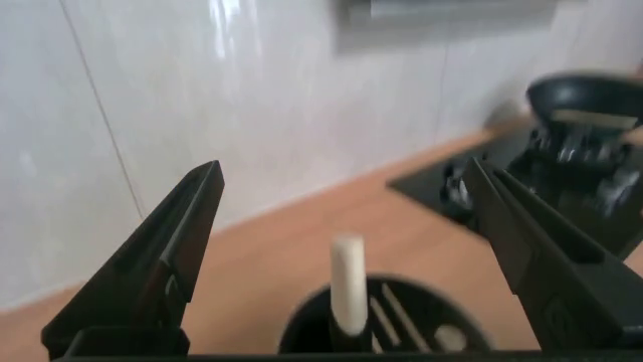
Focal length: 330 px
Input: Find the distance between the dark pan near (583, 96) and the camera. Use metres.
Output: 0.842 metres
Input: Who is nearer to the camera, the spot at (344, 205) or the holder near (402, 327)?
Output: the holder near (402, 327)
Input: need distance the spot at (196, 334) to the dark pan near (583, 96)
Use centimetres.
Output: 103.6 centimetres
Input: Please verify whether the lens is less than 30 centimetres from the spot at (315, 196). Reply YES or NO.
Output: NO
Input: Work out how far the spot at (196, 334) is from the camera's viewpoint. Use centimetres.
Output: 44.6 centimetres
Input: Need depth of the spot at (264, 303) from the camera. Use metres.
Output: 0.496 metres
